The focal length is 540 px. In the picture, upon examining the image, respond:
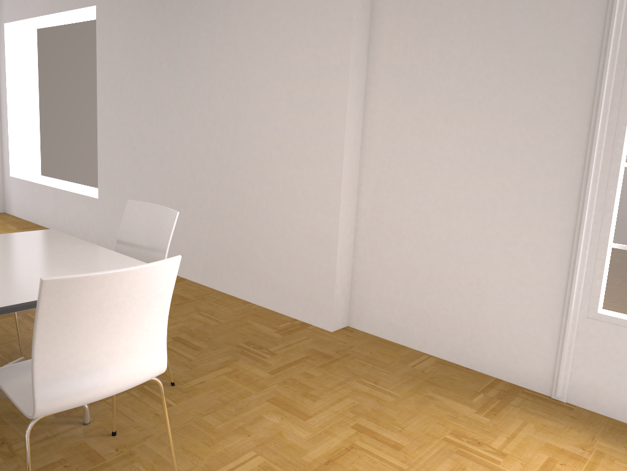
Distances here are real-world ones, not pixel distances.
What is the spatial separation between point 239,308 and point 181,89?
6.33ft

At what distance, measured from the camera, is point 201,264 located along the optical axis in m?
4.68

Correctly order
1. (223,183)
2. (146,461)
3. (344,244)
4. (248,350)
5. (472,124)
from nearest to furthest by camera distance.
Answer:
(146,461) < (472,124) < (248,350) < (344,244) < (223,183)

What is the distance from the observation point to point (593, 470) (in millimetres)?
2354

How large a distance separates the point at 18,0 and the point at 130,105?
9.04 ft

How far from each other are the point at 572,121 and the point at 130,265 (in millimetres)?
2315

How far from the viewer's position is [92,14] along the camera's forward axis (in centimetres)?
589

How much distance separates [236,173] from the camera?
4267mm

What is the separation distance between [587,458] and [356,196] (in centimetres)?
203

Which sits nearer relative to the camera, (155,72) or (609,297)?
(609,297)

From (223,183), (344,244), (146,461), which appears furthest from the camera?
(223,183)

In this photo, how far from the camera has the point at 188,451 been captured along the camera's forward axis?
2.32 meters

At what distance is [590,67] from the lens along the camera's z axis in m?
2.73

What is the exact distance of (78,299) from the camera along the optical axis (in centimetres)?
163

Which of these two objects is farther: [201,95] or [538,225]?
[201,95]

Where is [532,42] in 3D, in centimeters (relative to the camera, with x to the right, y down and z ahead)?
(117, -97, 290)

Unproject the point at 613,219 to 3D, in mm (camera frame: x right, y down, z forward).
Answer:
(1525, -25, 2756)

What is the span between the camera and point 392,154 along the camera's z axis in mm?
3532

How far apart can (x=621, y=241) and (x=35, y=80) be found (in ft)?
23.7

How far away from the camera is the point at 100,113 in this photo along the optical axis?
5.53m

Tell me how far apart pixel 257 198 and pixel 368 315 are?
1213 mm

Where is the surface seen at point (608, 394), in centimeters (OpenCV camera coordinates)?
(153, 88, 282)

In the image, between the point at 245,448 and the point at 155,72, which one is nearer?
the point at 245,448
